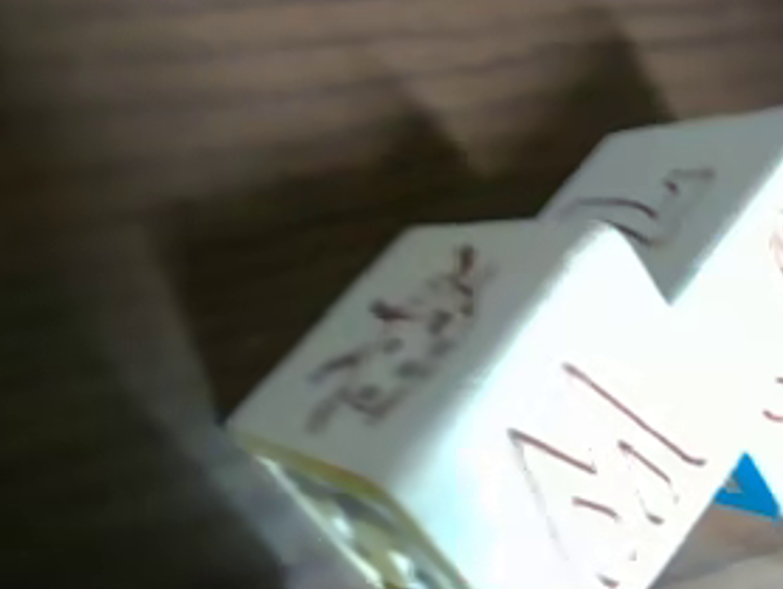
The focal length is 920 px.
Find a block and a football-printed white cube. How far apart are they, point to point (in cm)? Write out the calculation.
Block: pixel (736, 198), depth ≈ 8.7 cm
Football-printed white cube: pixel (497, 421), depth ≈ 7.3 cm
Offset across the image ≈ 3.3 cm
Depth offset = 8.7 − 7.3 = 1.4 cm
Straight-line distance = √(offset across the image² + depth offset²) = √(3.3² + 1.4²) = 3.6 cm
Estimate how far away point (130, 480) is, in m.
0.090
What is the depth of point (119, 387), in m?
0.089
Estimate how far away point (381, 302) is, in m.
0.091
